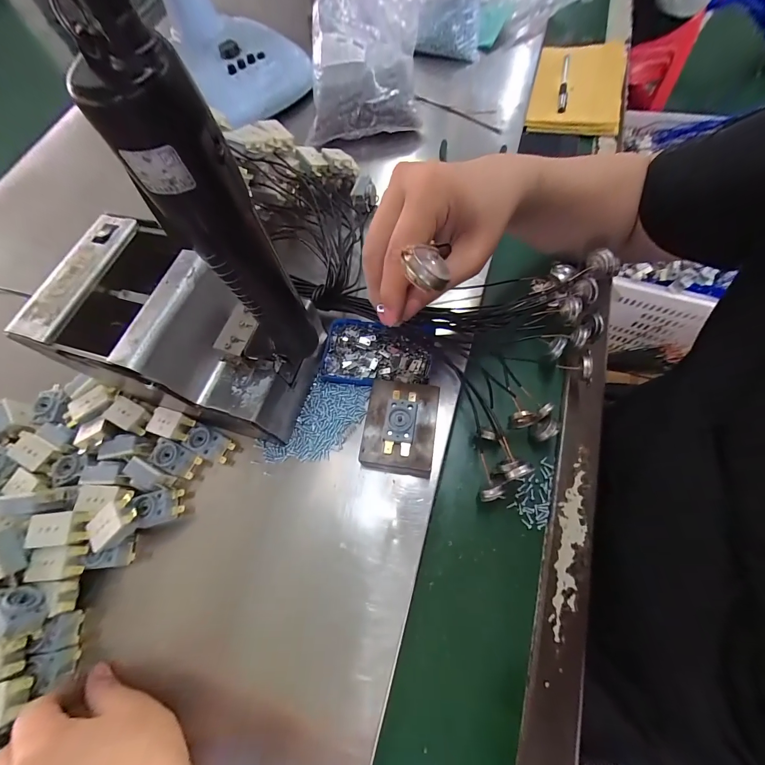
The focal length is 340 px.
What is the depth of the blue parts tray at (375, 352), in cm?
35.8
